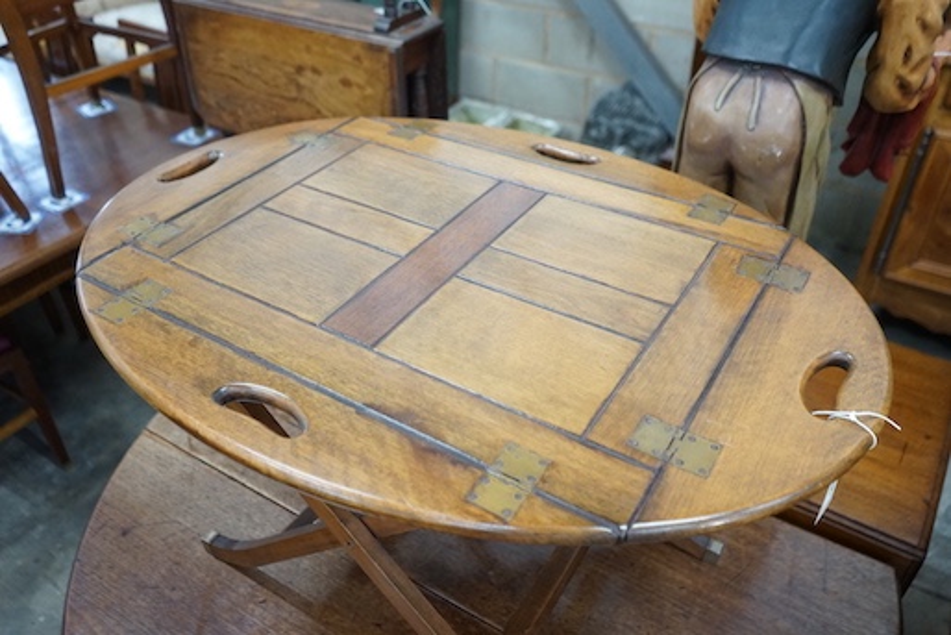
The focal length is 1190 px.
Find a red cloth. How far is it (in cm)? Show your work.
Pixel: (881, 137)
Edges: (840, 171), (937, 91)
Span in the image = sqrt((937 - 840)^2 + (171 - 91)^2) = 126 px
True span ≈ 19.4 cm
Distance from the camera = focal length * true span / span in the image = 1190 * 19.4 / 126 = 183.2 cm
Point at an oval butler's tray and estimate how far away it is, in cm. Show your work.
Pixel: (483, 330)
Edges: (84, 263), (889, 397)
Span in the image = sqrt((889 - 84)^2 + (397 - 263)^2) = 816 px
True span ≈ 92.7 cm
Distance from the camera = focal length * true span / span in the image = 1190 * 92.7 / 816 = 135.2 cm
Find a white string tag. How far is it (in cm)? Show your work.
Pixel: (861, 424)
Edges: (813, 524), (864, 411)
Span in the image = sqrt((864 - 813)^2 + (524 - 411)^2) = 124 px
True span ≈ 12.8 cm
Distance from the camera = focal length * true span / span in the image = 1190 * 12.8 / 124 = 122.8 cm
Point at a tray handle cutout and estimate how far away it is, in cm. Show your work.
Pixel: (263, 408)
Edges: (217, 389), (306, 426)
Span in the image = sqrt((306 - 217)^2 + (426 - 389)^2) = 96 px
True span ≈ 10.5 cm
Distance from the camera = focal length * true span / span in the image = 1190 * 10.5 / 96 = 130.2 cm
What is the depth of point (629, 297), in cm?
140.4
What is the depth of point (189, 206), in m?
1.570
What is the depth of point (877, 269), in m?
2.276
